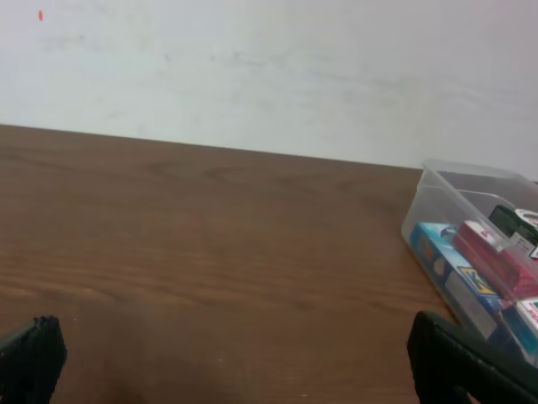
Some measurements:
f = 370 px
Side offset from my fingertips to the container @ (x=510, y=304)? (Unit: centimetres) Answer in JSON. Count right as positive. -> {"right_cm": 23.3}
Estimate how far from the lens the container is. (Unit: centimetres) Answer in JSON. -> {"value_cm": 29.7}
